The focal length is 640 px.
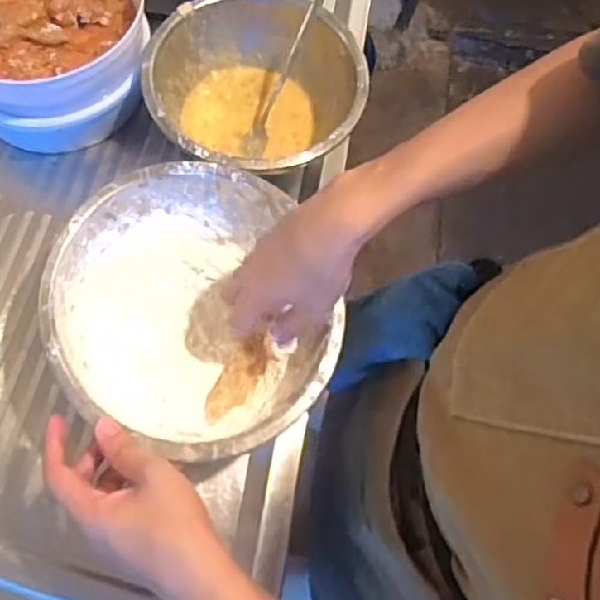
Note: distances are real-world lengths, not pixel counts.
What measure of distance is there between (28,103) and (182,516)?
373 millimetres

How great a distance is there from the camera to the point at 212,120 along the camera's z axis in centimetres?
66.0

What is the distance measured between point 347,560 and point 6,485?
301mm

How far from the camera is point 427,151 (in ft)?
1.445

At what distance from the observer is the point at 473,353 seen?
16.01 inches

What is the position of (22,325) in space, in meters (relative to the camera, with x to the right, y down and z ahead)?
(-0.262, 0.023, 0.581)

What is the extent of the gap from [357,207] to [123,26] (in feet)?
1.147

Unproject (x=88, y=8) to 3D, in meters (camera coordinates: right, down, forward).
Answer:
(-0.210, -0.290, 0.567)

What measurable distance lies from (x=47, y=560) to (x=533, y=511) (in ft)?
1.199

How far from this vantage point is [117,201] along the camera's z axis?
528 millimetres

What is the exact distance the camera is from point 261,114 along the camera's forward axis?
25.77 inches

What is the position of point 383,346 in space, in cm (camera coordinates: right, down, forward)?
(5.8, 2.8, 53.7)

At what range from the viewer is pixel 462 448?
40.3 centimetres

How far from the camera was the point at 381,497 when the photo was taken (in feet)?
1.707

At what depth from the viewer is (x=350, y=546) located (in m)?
0.625

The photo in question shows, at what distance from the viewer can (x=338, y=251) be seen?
440mm

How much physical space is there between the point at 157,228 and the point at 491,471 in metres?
0.356
